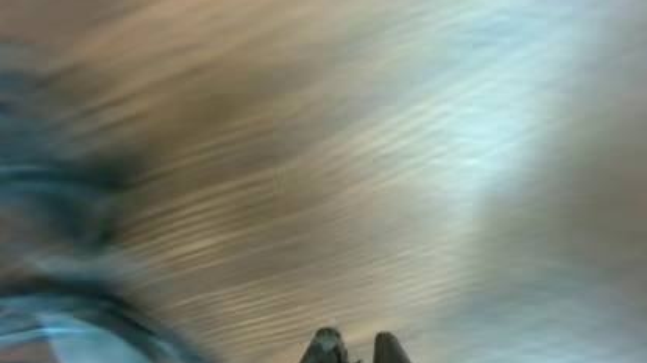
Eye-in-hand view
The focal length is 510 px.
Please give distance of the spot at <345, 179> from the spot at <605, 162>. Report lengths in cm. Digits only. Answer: 9.1
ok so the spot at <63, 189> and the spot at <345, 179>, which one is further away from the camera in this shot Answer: spot at <63, 189>
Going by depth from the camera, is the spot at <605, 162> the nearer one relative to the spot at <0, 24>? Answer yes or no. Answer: yes
